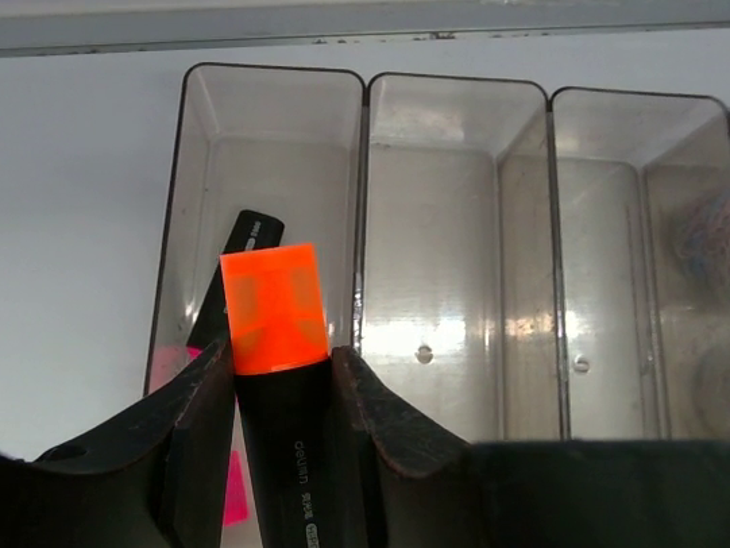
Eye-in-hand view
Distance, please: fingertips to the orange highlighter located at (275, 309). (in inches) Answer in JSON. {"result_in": 0.8}
